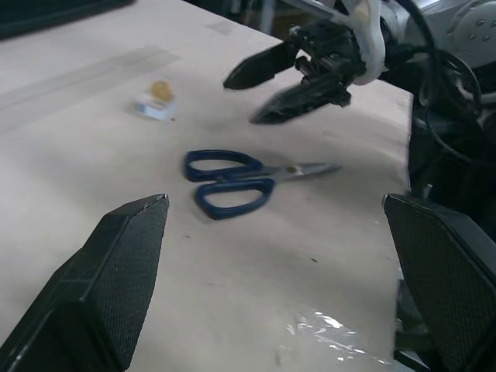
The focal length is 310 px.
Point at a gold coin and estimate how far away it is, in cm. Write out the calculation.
Pixel: (160, 91)
Opposite edges: (150, 91), (171, 91)
Span in pixels = 171 - 150 = 21 px
Actual span: about 2.2 cm
Distance = focal length * actual span / span in pixels = 310 * 2.2 / 21 = 32.5 cm
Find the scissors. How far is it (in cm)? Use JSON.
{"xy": [252, 174], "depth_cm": 28.5}
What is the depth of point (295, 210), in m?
0.267
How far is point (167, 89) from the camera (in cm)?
31.9
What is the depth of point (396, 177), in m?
0.351
